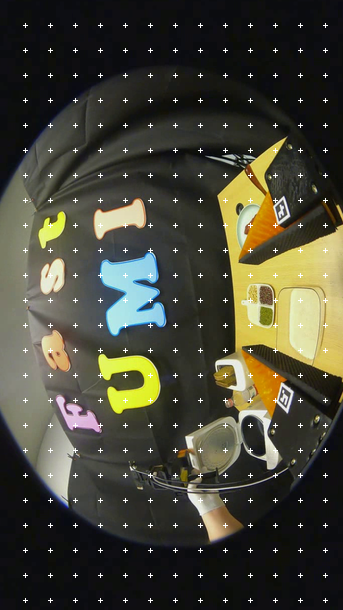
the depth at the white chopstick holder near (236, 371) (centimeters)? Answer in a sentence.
The photo places the white chopstick holder near (236, 371) at a depth of 47.5 cm.
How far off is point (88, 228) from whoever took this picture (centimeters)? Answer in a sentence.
Relative to the camera, point (88, 228) sits at a depth of 69.8 cm.
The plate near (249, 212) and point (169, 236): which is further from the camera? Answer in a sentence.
Of the plate near (249, 212) and point (169, 236), the one with the larger depth is point (169, 236).
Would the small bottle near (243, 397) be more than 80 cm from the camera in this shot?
No.
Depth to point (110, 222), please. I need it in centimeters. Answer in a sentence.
The photo places point (110, 222) at a depth of 71.3 cm.
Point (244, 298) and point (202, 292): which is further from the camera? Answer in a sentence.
For point (244, 298) versus point (202, 292), the deeper object is point (202, 292).
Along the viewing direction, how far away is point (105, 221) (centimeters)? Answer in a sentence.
Point (105, 221) has a depth from the camera of 70.9 cm.
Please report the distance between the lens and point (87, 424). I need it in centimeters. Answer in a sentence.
Point (87, 424) has a depth from the camera of 67.4 cm.
